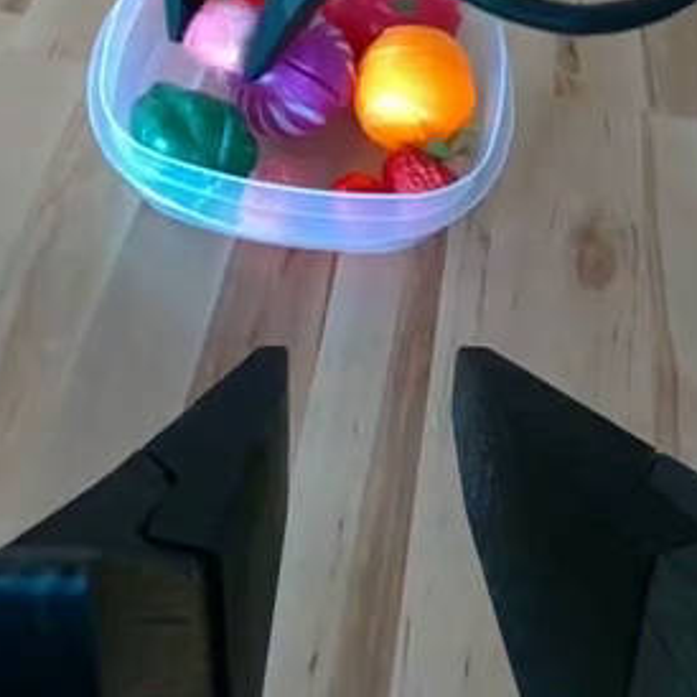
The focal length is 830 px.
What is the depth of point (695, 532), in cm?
6.1
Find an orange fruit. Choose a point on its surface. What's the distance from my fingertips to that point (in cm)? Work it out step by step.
Where the fingertips would meet: pixel (388, 390), depth ≈ 11.0 cm
Orange fruit: pixel (413, 85), depth ≈ 32.6 cm
Forward = object depth - fingertip depth = 32.6 - 11.0 = 21.6 cm
Right of the fingertips ≈ 3.0 cm
Down from the fingertips ≈ -8.3 cm
Distance = √(forward² + right² + down²) = √(21.6² + 3.0² + (-8.3)²) = 23.3 cm
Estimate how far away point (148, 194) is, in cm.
31.9
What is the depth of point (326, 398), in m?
0.301
